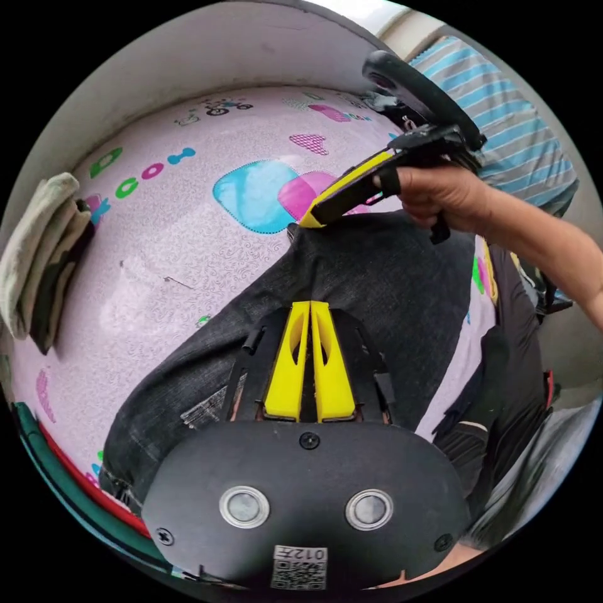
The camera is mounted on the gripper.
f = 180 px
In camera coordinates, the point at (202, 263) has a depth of seventeen centimetres.
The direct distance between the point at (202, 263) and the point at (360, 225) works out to twenty-one centimetres.
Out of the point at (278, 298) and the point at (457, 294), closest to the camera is the point at (278, 298).
